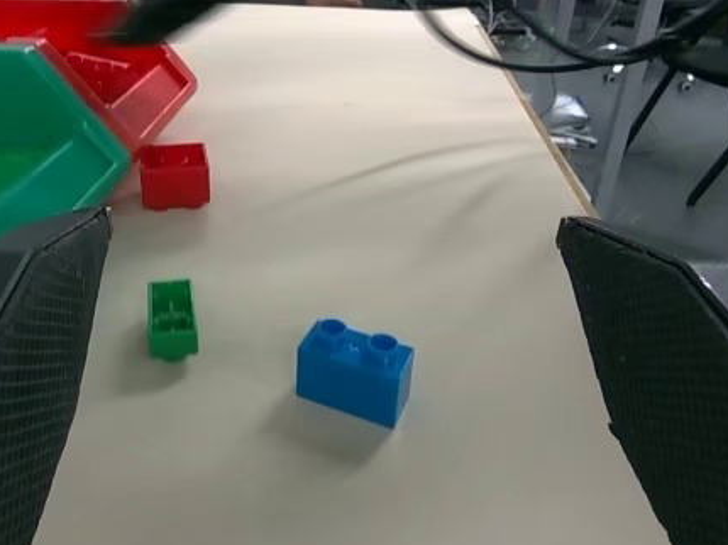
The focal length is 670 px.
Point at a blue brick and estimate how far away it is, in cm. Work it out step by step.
Position in the image: (351, 371)
Opposite edges: (299, 351), (408, 388)
Span in the image = √((408 - 299)² + (388 - 351)²) = 115 px
Physical span ≈ 3.5 cm
Depth = focal length × physical span / span in the image = 670 × 3.5 / 115 = 20.4 cm
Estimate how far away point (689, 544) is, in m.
0.07
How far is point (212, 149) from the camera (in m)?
0.39
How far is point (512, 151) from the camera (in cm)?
38.9
